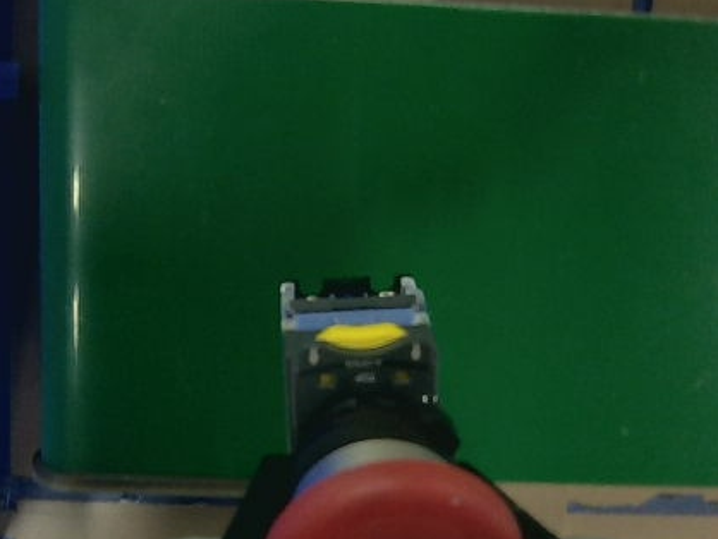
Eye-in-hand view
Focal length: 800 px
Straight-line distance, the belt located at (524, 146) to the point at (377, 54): 5.4 cm.
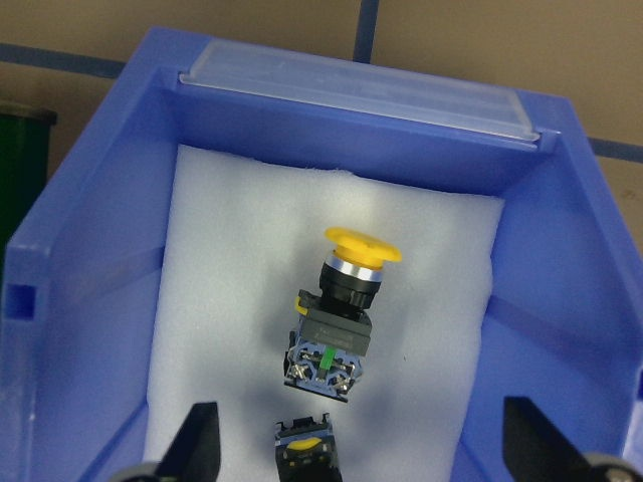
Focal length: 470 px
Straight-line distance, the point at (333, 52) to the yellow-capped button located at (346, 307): 14.3 cm.
